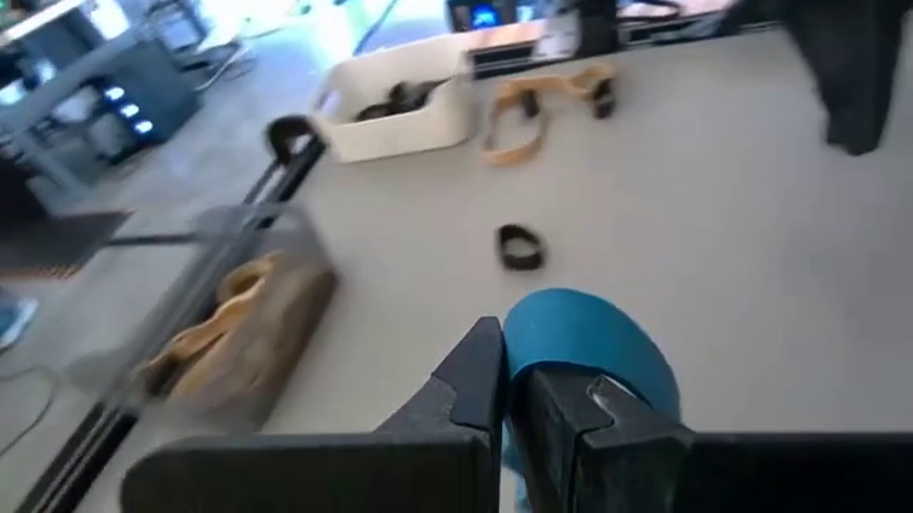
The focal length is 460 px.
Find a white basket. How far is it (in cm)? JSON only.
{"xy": [432, 127], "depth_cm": 53.5}
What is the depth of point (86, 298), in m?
2.08
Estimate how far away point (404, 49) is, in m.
0.60
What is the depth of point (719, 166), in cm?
41.7
